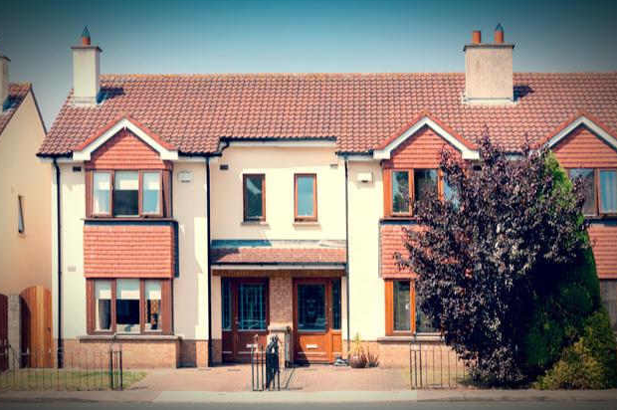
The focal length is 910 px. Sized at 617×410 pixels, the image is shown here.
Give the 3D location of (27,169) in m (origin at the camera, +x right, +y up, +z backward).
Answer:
(-9.61, 1.21, -31.08)

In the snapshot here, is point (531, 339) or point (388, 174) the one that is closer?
point (531, 339)

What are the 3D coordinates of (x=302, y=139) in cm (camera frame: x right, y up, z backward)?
(-20, 201, -2806)

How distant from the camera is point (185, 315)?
2751 cm

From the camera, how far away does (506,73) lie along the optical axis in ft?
96.8

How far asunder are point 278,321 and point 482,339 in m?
7.31

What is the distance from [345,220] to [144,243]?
241 inches

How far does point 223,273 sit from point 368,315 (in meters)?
4.56

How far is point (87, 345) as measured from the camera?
2729cm

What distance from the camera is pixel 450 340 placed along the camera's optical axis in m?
23.4

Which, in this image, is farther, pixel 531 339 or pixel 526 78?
pixel 526 78

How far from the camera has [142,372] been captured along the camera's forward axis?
26175mm

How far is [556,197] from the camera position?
22724 millimetres

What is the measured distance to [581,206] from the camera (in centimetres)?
2251

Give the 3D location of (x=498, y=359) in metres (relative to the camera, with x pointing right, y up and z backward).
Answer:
(4.76, -3.89, -22.88)

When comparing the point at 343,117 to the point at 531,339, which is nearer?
the point at 531,339

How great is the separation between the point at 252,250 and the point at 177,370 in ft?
13.9

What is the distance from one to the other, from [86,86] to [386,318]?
12.4 meters

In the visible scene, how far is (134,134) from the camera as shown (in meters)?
27.1

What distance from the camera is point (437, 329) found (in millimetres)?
25295

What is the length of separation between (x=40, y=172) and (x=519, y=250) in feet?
58.0
